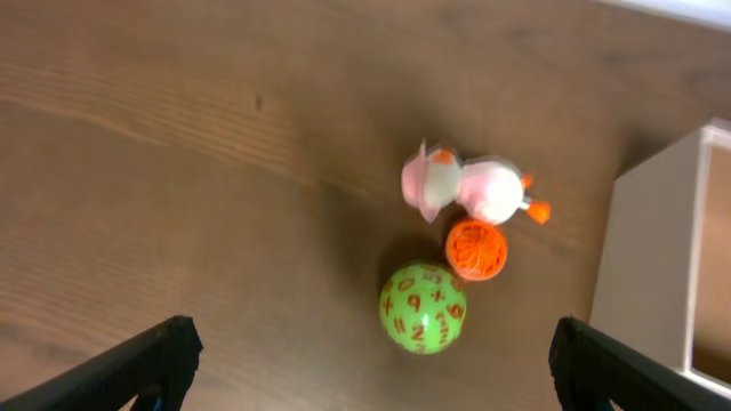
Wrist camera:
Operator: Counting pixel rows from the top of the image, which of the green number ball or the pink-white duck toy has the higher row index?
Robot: the green number ball
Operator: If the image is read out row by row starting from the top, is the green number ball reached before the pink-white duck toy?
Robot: no
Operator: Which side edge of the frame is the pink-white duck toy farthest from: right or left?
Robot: left
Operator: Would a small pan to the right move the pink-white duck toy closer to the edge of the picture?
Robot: no
